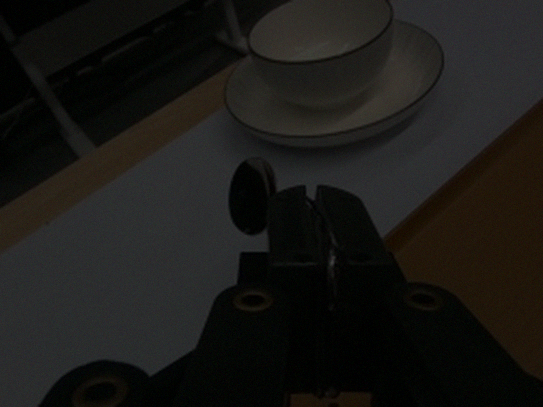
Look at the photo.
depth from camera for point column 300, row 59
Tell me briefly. 41.2 centimeters, roughly.
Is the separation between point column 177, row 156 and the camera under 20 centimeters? no
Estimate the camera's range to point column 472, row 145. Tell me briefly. Somewhere near 33.9 centimeters.
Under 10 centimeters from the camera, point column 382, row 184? no
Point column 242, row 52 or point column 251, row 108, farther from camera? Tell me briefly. Point column 242, row 52.
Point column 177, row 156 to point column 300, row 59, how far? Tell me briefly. approx 13.7 centimeters
